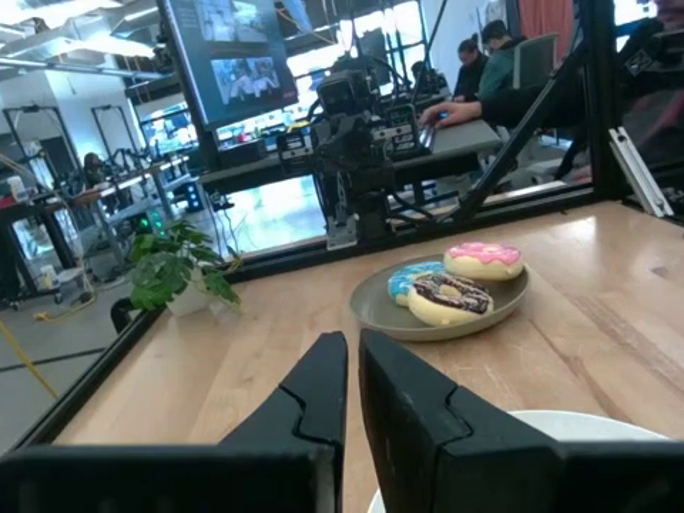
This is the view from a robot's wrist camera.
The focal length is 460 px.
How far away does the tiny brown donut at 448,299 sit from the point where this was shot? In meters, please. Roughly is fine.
Estimated at 0.44 m.

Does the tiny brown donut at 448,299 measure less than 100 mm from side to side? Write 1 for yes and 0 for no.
1

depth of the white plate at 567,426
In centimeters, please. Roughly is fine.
I'd say 29 cm.

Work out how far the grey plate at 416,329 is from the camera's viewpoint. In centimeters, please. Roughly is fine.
43 cm from the camera.

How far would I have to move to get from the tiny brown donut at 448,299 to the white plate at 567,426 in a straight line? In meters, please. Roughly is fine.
About 0.17 m, straight-line.

